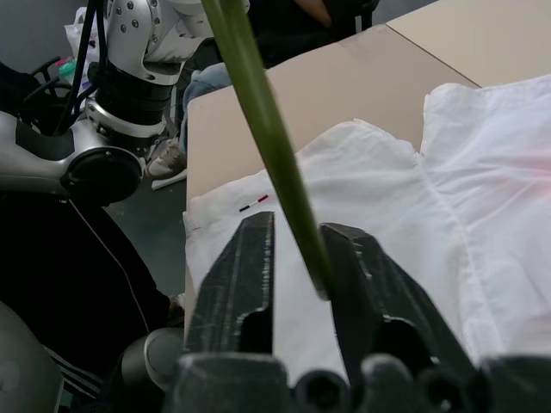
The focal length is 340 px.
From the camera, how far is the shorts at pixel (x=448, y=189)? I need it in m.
0.298m.

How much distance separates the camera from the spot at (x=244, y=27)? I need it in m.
0.068m.

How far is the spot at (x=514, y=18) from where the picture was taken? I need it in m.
0.470m.

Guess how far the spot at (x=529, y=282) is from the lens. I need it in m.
0.224m.

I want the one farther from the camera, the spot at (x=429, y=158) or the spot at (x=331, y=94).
The spot at (x=331, y=94).

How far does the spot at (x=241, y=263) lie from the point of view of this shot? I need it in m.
0.068m.

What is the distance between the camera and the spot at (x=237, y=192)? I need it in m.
0.406m.

